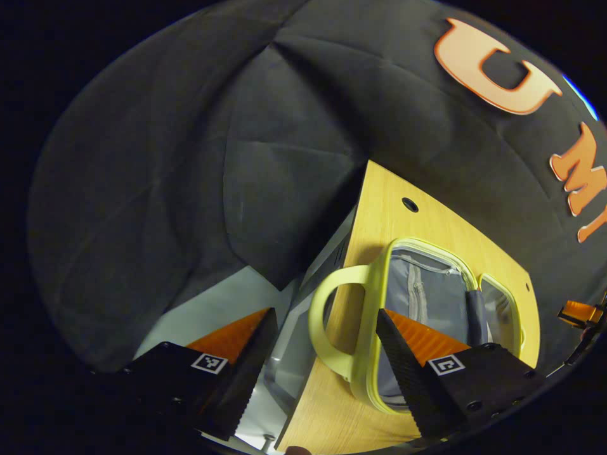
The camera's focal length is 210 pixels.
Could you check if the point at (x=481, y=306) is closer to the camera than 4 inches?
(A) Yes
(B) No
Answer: B
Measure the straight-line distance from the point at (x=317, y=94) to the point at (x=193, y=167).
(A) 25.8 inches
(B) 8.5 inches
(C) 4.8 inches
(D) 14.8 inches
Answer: D
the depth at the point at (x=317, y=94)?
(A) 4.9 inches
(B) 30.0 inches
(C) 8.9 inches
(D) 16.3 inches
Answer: D
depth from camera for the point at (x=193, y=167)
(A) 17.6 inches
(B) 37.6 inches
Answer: A
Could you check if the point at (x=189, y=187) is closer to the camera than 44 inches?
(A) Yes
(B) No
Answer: A
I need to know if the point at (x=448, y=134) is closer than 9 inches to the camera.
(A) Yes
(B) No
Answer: B
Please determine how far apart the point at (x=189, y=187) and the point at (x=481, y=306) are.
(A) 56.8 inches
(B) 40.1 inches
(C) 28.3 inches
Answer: C
